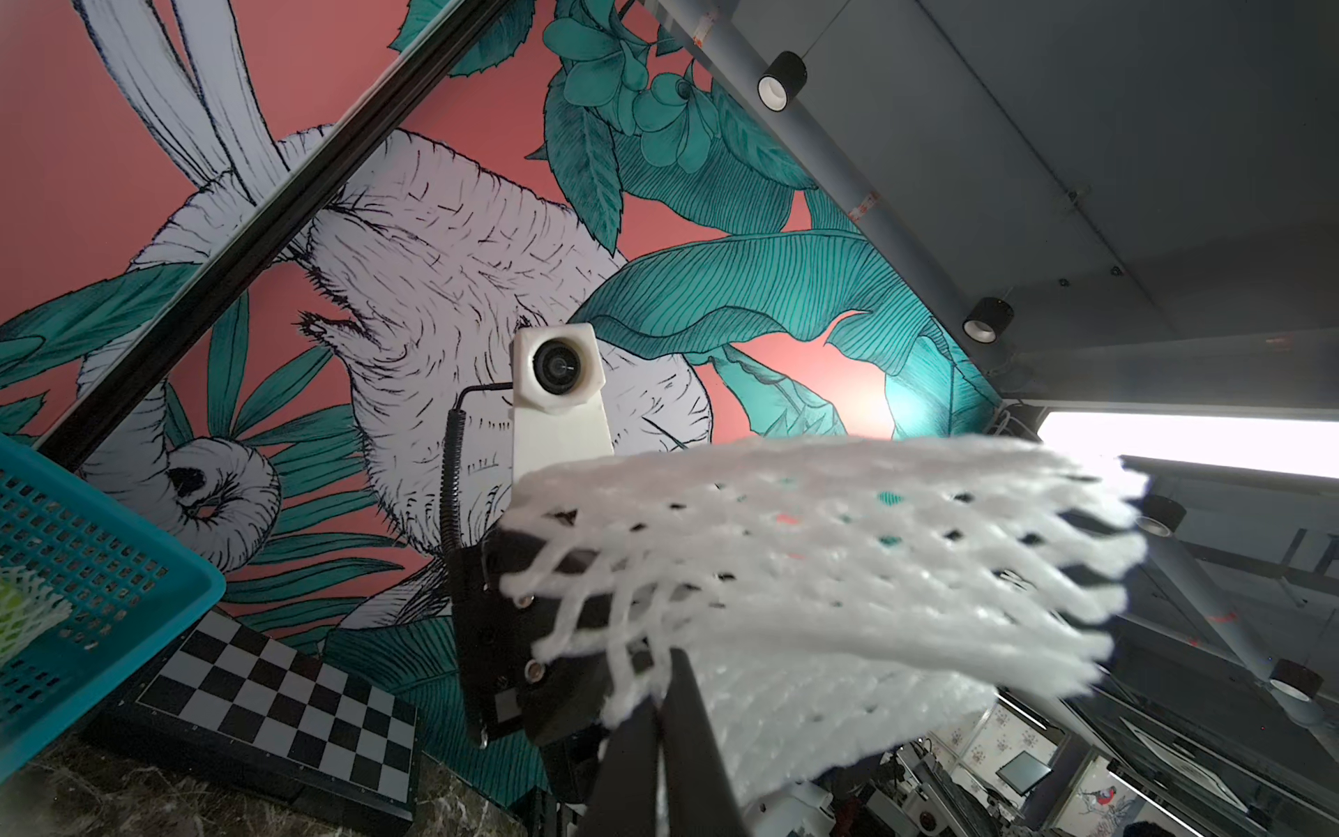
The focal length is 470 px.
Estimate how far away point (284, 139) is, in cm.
55.8
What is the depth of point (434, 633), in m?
0.658
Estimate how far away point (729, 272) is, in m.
0.716
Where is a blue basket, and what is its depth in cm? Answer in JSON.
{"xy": [137, 585], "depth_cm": 42.1}
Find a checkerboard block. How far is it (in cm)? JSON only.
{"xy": [234, 681], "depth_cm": 46.2}
